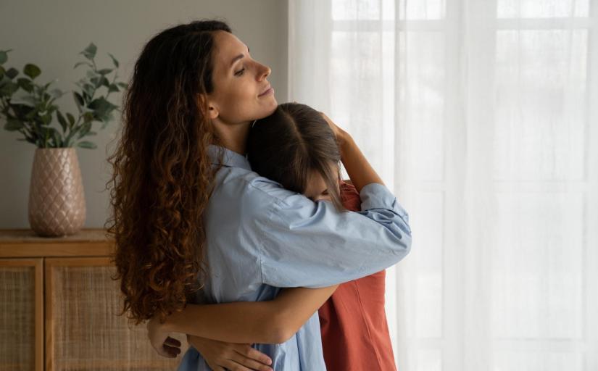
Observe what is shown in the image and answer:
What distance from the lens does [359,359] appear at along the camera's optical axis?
4.37ft

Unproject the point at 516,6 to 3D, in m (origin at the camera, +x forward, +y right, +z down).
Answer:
(2.62, 0.86, -0.71)

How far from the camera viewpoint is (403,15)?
2.60m

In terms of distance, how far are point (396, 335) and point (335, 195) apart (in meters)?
1.61

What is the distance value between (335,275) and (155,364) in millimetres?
1557

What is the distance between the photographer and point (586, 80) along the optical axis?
2652mm

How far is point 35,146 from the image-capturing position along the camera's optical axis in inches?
110

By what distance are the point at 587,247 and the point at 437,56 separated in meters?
0.99

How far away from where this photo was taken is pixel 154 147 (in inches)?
47.5

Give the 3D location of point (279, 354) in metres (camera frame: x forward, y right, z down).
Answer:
(1.24, -0.04, 0.32)

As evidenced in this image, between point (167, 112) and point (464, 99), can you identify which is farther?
point (464, 99)

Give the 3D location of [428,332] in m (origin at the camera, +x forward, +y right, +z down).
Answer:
(2.73, 0.53, 0.61)

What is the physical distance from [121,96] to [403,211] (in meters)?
1.82

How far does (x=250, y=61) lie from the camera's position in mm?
1286

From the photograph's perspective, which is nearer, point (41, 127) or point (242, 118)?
point (242, 118)

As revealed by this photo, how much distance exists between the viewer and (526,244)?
2.70m

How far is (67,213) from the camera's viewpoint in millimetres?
2529

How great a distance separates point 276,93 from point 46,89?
0.94m

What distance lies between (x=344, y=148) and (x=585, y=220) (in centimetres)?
164

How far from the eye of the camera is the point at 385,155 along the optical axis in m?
2.69

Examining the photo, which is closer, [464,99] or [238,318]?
[238,318]
